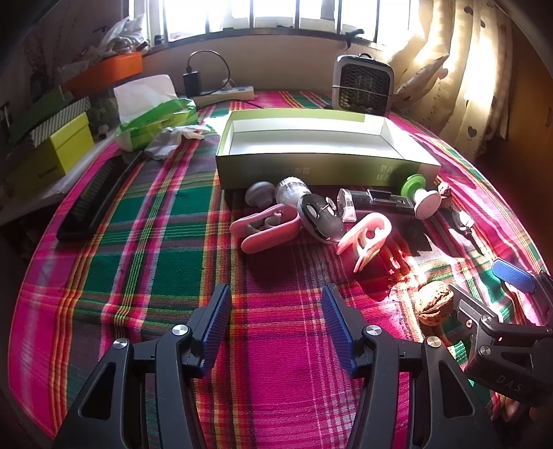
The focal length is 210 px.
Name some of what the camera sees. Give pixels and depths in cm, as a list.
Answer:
- small grey heater [363, 85]: 29.4 cm
- pink case [266, 228]: 14.2 cm
- long black comb [93, 200]: 18.0 cm
- pink clip [366, 238]: 13.7 cm
- tissue pack [157, 111]: 27.0 cm
- power strip [225, 93]: 41.4 cm

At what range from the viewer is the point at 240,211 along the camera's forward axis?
17.3cm

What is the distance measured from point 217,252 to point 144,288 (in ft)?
0.197

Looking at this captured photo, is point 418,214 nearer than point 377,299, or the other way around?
point 377,299

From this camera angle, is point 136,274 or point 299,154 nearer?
point 136,274

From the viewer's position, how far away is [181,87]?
1.644ft

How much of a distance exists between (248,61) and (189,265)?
64.9 cm

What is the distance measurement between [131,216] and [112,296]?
0.086 meters

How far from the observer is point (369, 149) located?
0.255 metres

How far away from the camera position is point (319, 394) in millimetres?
85

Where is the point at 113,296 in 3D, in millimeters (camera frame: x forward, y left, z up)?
(118, 119, -45)

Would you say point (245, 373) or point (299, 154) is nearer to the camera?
point (245, 373)

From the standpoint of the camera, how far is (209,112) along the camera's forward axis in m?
0.377

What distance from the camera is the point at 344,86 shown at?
0.307 m

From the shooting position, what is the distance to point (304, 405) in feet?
0.267

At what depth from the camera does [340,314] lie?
0.290 ft

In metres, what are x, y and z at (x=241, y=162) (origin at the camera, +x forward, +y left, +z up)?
(0.168, 0.029, 0.061)

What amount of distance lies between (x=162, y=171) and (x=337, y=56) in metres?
0.655
